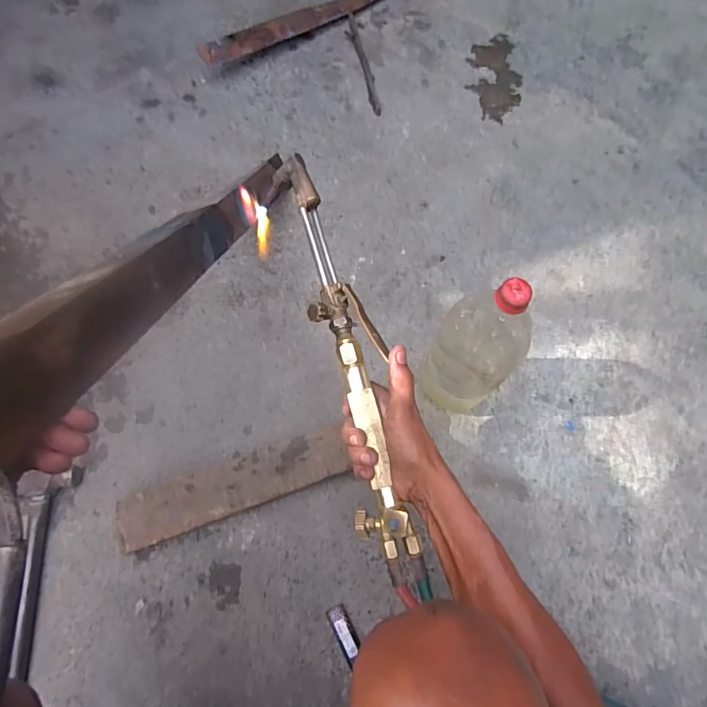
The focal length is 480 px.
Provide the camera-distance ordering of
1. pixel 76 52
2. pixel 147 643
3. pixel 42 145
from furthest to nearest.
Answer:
pixel 76 52 → pixel 42 145 → pixel 147 643

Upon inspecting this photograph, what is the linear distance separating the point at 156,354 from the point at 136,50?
25.98 inches

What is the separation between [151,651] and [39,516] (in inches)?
8.84

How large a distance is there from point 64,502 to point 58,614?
135mm

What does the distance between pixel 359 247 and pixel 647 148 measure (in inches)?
22.52

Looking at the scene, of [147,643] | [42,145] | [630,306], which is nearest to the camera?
[147,643]

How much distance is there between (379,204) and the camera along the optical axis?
0.830m

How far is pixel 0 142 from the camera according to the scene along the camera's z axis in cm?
85.0

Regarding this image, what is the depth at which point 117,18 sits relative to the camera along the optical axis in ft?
3.217

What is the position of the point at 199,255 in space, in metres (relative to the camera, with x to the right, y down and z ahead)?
(-0.148, -0.094, 0.456)

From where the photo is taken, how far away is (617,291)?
77.6 centimetres

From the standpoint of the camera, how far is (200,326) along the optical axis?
738mm

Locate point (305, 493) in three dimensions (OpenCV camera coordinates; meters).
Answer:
(-0.066, 0.193, 0.651)

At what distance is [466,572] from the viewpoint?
0.417m

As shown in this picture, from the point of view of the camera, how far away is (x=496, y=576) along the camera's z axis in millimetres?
404

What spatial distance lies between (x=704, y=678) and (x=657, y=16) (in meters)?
1.208

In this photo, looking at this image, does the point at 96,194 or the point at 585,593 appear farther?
the point at 96,194

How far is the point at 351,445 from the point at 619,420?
0.445m

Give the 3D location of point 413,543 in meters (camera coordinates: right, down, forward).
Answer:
(0.059, 0.187, 0.468)

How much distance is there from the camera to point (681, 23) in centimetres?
101.2

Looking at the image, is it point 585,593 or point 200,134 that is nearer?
point 585,593

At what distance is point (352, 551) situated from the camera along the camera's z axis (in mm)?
625

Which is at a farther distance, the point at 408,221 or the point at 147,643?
the point at 408,221
